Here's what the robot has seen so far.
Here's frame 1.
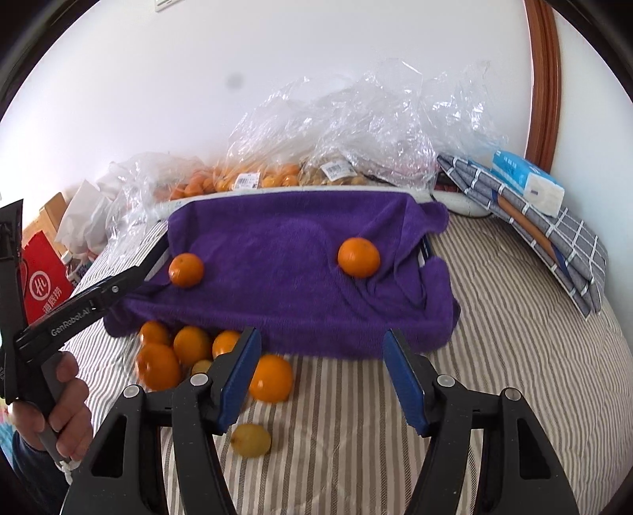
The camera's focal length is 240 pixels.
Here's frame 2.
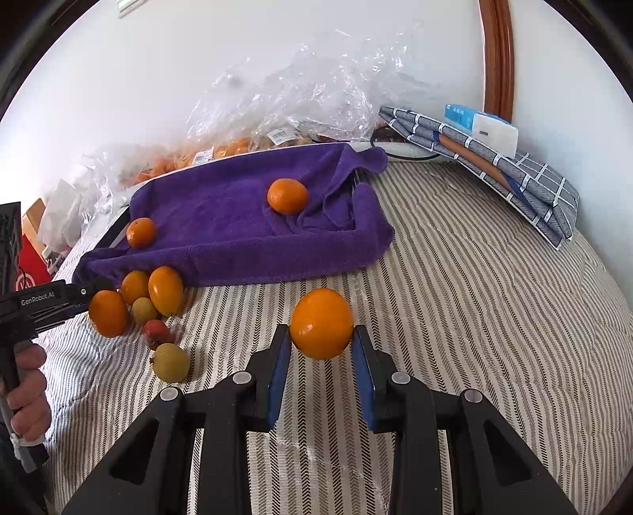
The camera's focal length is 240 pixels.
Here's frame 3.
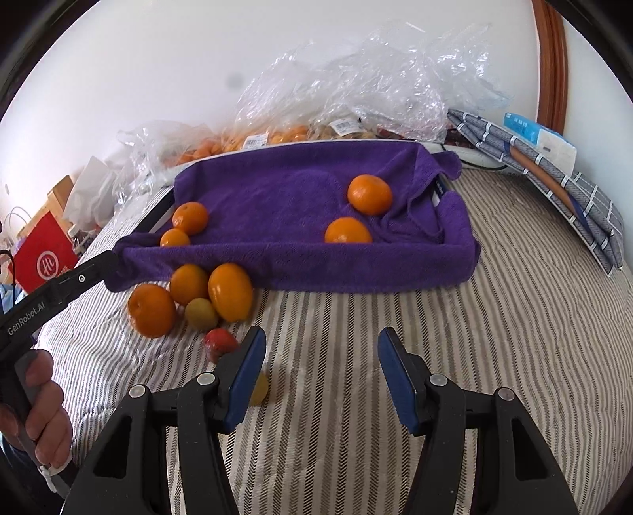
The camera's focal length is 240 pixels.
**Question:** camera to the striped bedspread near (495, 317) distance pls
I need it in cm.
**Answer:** 13.9

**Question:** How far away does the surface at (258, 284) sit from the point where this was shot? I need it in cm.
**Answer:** 17.9

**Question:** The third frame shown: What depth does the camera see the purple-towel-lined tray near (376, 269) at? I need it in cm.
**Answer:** 15.4

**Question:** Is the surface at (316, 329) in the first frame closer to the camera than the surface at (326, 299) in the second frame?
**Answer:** nope

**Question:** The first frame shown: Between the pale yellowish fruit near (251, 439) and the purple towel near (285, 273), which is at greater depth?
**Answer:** purple towel

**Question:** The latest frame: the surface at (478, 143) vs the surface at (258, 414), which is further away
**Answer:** surface at (478, 143)

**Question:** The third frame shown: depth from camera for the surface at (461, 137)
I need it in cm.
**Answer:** 29.0

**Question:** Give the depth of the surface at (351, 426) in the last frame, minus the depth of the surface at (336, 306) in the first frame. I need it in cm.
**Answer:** -10.7

